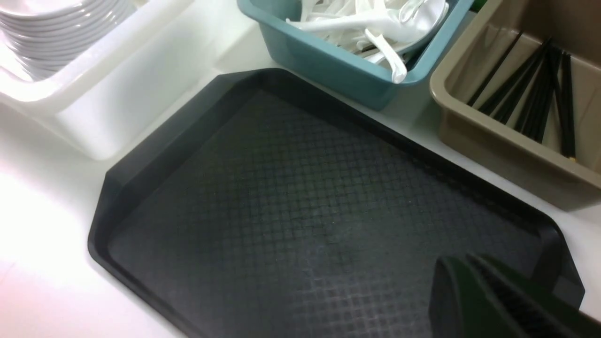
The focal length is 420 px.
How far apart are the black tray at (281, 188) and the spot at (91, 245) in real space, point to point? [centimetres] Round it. approximately 19 centimetres
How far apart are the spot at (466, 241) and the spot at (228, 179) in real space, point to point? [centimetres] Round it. approximately 26 centimetres
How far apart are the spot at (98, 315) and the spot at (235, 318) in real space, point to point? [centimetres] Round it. approximately 12 centimetres
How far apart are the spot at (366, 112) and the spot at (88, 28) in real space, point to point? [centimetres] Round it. approximately 31 centimetres
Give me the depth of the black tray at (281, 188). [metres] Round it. approximately 0.46 metres
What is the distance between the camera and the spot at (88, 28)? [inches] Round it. approximately 16 inches
